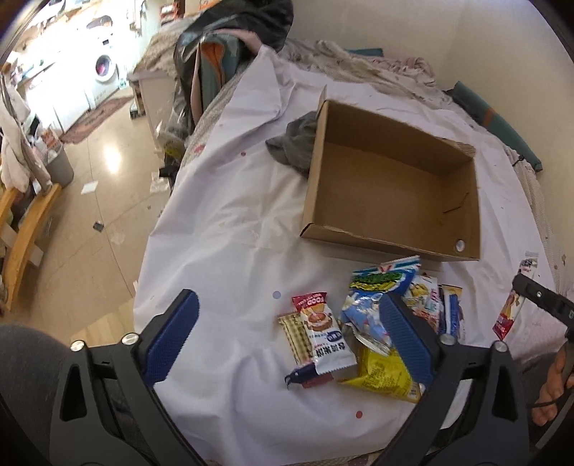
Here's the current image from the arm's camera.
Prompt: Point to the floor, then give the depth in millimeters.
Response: (100, 186), 909 millimeters

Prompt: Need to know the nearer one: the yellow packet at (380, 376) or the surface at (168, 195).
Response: the yellow packet at (380, 376)

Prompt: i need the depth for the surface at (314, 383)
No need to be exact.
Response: 198 millimeters

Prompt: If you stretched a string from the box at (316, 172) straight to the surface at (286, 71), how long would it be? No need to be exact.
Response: 488 millimeters

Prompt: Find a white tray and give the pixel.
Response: I can't spot any white tray.

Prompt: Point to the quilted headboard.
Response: There isn't a quilted headboard in this view.

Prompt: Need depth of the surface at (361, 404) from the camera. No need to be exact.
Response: 189 millimeters

